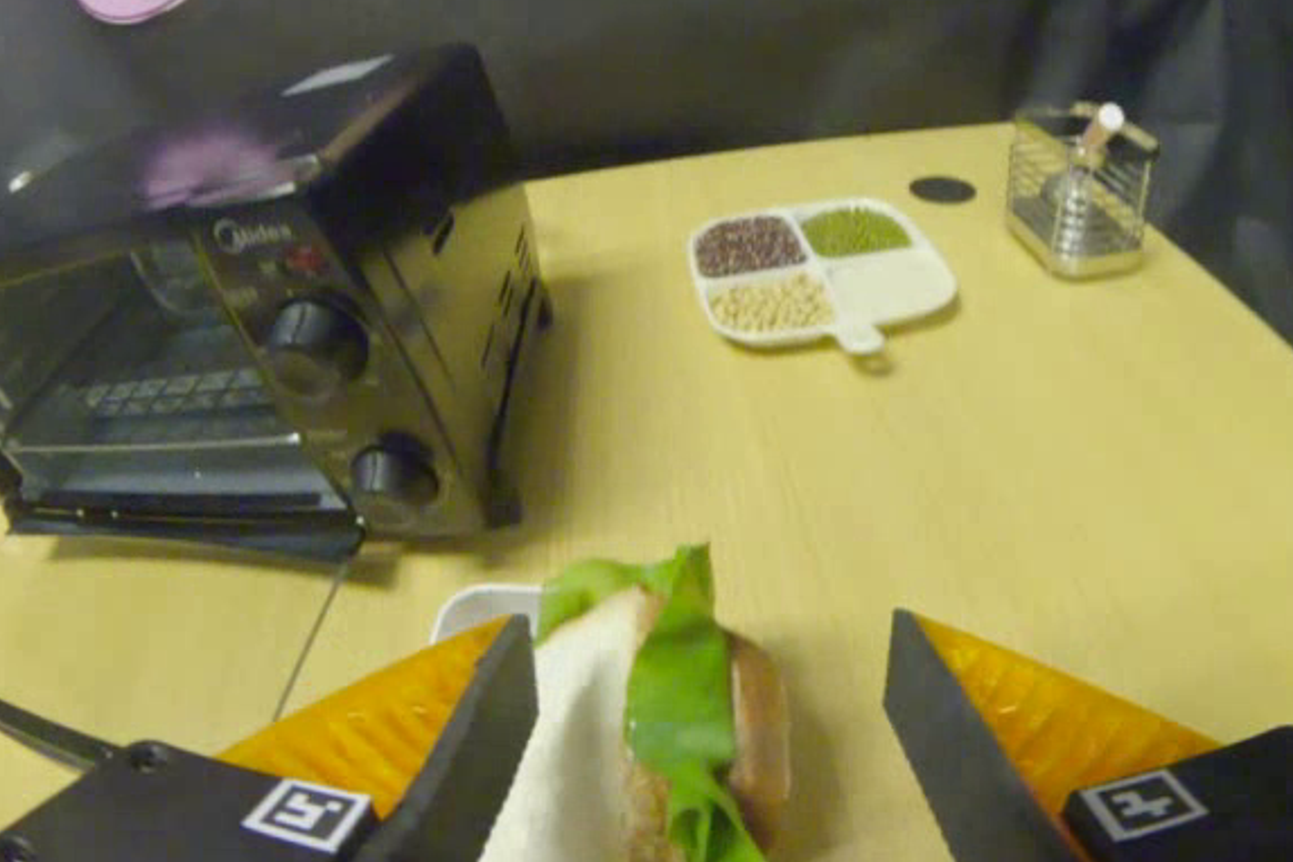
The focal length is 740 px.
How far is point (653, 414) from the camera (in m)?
0.363
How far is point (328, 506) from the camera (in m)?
0.279
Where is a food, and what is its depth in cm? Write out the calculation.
Pixel: (784, 303)
Edges: (715, 315), (826, 297)
Span in the image = √((826 - 715)² + (315 - 297)²) = 112 px
Physical span ≈ 6.4 cm
Distance from the camera = focal length × physical span / span in the image = 740 × 6.4 / 112 = 42.3 cm
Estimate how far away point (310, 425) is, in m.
0.242
